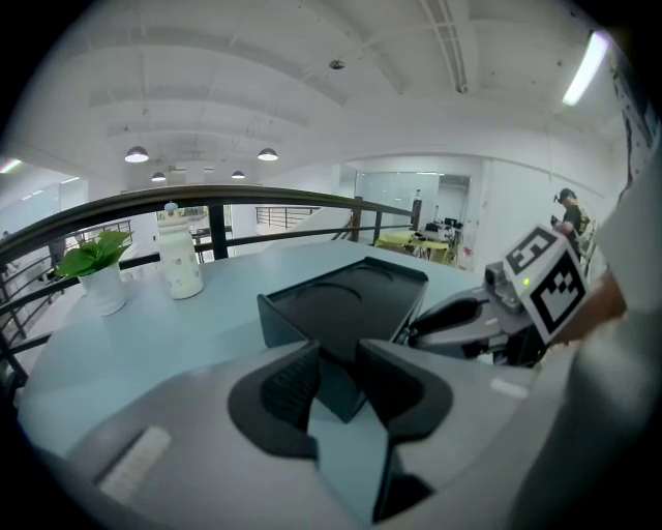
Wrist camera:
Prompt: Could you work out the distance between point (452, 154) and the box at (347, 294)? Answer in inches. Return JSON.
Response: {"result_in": 130.7}

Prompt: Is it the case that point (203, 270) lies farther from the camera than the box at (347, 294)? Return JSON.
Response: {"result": true}

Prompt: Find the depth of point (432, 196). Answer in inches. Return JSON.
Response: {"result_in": 154.3}

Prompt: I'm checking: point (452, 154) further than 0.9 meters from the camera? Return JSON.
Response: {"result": true}

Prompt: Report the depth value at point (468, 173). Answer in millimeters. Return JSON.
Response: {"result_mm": 3048}

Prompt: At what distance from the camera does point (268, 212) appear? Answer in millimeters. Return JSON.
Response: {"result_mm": 6440}

